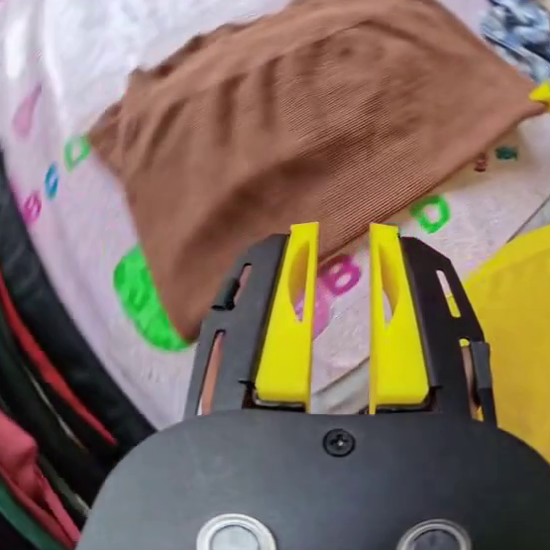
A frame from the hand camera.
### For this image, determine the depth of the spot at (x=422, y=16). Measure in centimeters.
I'd estimate 22.1 centimeters.

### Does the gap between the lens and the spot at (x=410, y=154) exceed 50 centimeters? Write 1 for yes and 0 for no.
0

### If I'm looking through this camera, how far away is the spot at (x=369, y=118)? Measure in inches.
I'd say 9.9 inches.

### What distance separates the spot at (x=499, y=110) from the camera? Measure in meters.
Approximately 0.223 meters.

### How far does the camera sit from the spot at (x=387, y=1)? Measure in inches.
8.7 inches from the camera.

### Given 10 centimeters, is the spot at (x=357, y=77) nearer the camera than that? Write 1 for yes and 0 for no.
0

